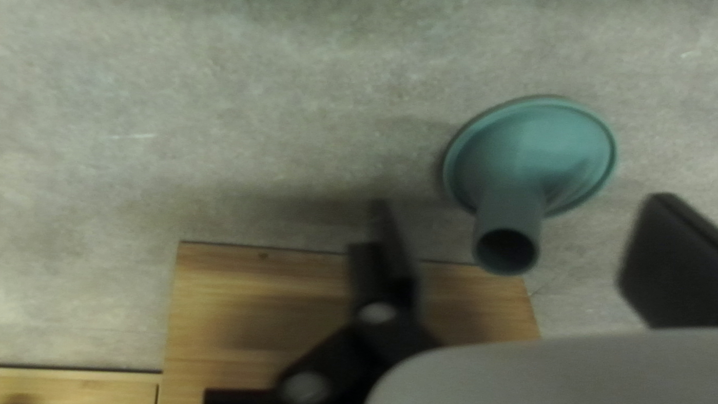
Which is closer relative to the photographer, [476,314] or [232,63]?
[232,63]

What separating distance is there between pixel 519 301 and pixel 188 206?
0.479 ft

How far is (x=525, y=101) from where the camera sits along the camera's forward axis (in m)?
0.171

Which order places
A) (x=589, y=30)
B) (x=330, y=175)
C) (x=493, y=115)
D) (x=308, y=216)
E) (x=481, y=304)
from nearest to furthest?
(x=589, y=30), (x=493, y=115), (x=330, y=175), (x=308, y=216), (x=481, y=304)

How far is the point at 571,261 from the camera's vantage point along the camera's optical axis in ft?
0.849

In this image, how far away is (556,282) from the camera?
276 millimetres

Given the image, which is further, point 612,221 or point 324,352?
point 612,221

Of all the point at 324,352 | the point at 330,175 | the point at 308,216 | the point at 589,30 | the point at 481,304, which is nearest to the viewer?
the point at 324,352

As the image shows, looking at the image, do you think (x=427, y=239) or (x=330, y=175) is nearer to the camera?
(x=330, y=175)

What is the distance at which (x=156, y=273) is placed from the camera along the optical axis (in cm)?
24.7

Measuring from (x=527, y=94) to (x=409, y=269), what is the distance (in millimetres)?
77

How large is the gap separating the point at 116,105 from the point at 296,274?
0.331 ft

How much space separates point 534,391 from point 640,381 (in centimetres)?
1.5

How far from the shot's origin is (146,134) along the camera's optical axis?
0.173 meters

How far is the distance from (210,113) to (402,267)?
8.3cm

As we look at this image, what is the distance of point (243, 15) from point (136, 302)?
0.182 metres

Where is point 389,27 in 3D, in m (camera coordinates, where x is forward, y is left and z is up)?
(0.146, -0.008, 0.045)

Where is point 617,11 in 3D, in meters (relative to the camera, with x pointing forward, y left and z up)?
(0.147, -0.065, 0.048)

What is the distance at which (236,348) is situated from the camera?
0.202 m

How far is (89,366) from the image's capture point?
33.7 centimetres

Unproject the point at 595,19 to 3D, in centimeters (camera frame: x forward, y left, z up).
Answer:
(14.9, -6.1, 4.7)

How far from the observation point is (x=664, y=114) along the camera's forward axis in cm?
18.1

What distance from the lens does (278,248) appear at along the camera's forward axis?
0.236 meters
